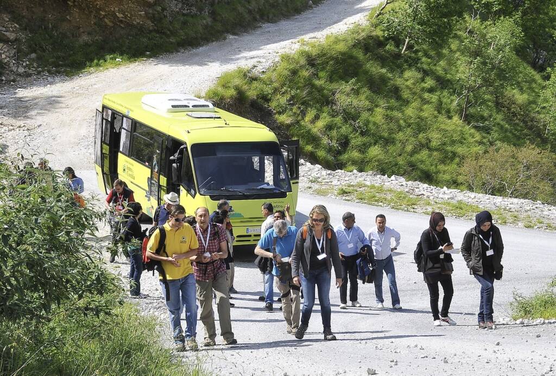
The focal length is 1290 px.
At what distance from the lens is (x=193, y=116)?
97.9ft

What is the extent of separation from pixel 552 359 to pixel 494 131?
182 ft

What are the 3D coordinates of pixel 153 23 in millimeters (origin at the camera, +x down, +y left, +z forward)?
(-8409, 6380, 66062)

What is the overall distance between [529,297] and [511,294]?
2.00 m

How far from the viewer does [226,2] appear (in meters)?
74.2

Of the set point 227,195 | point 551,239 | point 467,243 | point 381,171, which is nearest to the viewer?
point 467,243

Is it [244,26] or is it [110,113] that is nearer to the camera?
[110,113]

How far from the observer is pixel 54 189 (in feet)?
43.1

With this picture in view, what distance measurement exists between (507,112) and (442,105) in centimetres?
636

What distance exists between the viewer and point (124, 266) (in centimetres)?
2458

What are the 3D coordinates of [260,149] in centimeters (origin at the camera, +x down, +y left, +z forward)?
(-81, 36, 2744)

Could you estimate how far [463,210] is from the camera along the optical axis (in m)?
38.6

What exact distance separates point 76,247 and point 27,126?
118 feet

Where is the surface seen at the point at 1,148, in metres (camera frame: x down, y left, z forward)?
(-0.42, 2.92, 13.63)

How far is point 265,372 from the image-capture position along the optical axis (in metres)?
14.5

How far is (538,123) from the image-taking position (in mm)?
75937

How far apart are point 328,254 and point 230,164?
10012 mm

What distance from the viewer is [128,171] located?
32.8m

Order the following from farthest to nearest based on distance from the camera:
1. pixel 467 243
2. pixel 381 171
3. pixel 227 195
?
pixel 381 171, pixel 227 195, pixel 467 243

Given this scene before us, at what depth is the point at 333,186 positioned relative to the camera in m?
44.0

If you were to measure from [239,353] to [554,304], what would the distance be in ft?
22.4

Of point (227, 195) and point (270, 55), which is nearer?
point (227, 195)

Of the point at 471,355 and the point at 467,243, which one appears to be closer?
the point at 471,355
